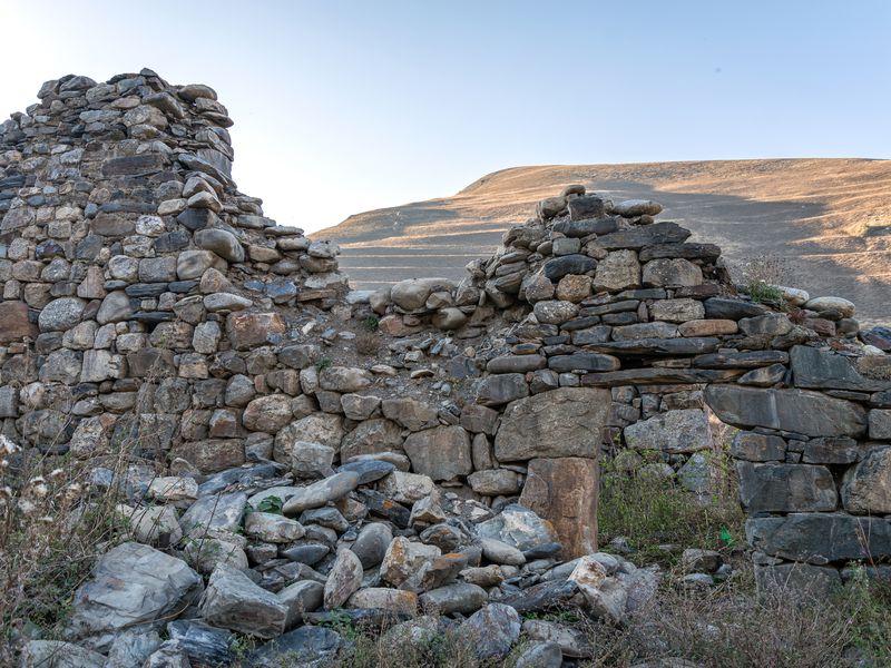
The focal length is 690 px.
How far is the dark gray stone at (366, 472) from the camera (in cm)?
452.0
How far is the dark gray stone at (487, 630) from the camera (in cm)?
312.9
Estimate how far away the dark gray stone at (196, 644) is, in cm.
289.7
